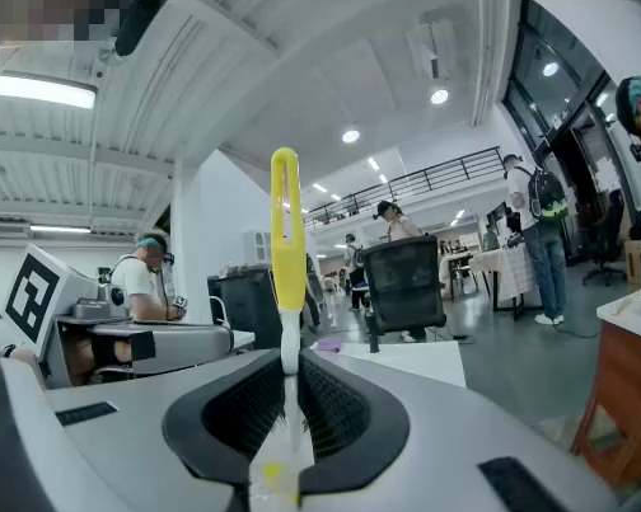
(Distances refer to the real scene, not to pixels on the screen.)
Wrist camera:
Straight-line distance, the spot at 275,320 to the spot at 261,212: 2.7 m.
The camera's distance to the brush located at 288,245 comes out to 0.1 m.
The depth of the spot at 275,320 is 1.9 m.
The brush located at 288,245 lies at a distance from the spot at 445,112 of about 7.4 m.
